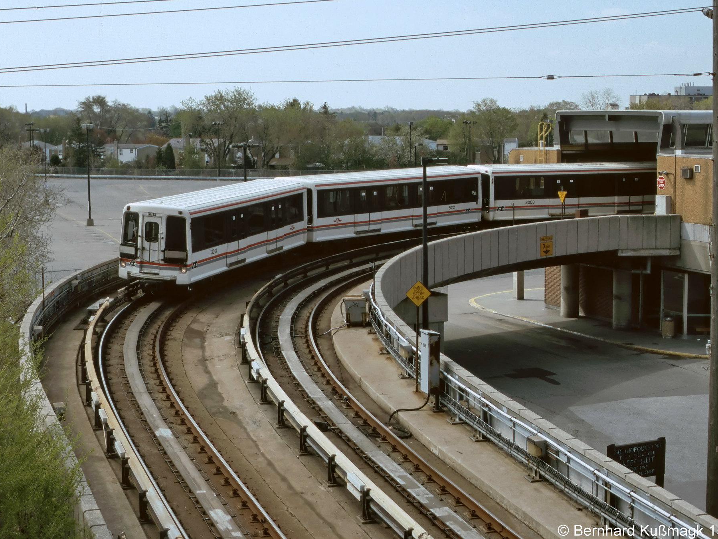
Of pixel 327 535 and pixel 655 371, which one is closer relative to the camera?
pixel 327 535

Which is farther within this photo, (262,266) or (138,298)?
(262,266)

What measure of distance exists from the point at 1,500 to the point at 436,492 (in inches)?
278

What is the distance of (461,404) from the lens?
1632 cm

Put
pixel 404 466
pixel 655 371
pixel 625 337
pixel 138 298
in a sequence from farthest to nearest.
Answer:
pixel 625 337
pixel 655 371
pixel 138 298
pixel 404 466

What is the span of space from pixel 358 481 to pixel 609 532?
3772mm

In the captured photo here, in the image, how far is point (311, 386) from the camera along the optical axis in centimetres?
1929

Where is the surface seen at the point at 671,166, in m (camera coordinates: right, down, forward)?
(13.02, -4.31, 35.85)

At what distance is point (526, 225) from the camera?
108 ft

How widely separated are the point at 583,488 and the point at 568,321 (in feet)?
102

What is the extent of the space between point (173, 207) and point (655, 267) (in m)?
23.1

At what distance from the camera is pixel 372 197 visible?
3512cm

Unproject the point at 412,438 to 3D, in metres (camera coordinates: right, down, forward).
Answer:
(0.99, 3.16, 16.12)

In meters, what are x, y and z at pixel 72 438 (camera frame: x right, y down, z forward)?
(-5.00, 2.95, 15.23)

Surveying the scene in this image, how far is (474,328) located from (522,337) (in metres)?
2.69

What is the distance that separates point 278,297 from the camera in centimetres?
2816

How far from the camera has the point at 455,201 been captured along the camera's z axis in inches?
1474

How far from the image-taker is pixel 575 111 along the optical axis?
45.2 m

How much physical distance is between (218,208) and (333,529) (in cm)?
1593

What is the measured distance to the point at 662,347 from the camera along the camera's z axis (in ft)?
117

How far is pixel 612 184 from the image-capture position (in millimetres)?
40808

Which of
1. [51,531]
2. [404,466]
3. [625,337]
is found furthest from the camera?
[625,337]
